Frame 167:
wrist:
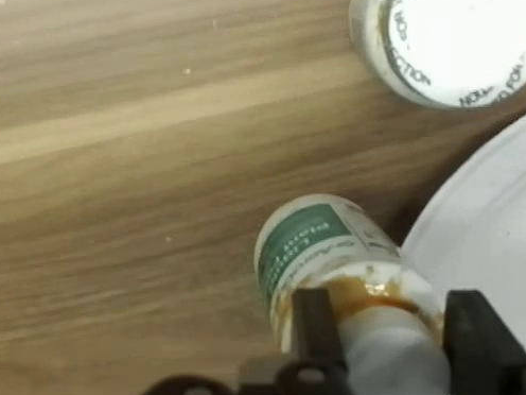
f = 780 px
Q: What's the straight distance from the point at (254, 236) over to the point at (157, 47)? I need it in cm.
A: 7.7 cm
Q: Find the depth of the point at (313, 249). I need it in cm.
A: 19.9 cm
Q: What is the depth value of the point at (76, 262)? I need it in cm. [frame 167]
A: 29.8 cm
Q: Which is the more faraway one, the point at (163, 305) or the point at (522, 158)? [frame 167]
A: the point at (163, 305)
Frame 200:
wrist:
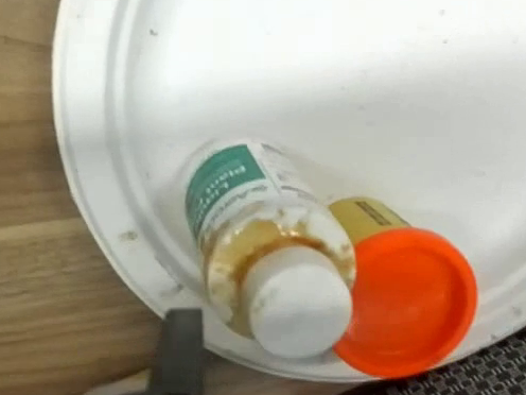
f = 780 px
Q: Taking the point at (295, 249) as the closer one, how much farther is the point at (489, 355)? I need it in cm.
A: 10.8 cm
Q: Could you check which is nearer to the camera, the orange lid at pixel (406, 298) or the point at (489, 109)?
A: the orange lid at pixel (406, 298)
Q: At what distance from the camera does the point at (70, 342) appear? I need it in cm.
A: 29.1 cm
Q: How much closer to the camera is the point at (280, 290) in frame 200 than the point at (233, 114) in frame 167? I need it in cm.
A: 9.2 cm
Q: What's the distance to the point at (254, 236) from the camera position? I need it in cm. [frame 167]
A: 29.2 cm
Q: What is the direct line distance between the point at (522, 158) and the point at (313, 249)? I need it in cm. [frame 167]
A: 9.8 cm
